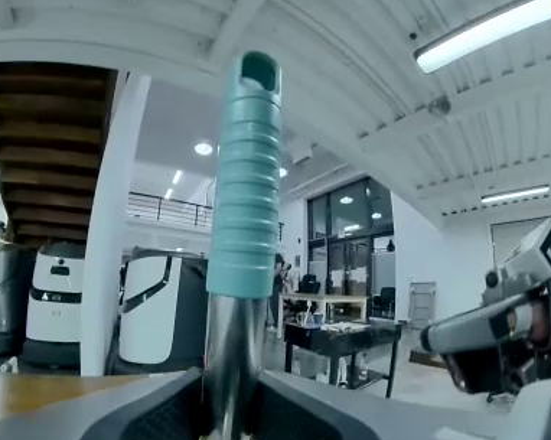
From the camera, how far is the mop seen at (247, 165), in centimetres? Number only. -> 7.8
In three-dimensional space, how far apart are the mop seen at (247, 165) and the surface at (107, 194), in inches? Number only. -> 54.2
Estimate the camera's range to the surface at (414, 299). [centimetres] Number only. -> 498.5
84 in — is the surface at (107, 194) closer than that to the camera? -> Yes.
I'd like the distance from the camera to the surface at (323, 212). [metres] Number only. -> 8.444
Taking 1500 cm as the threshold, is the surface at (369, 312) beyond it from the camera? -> No.
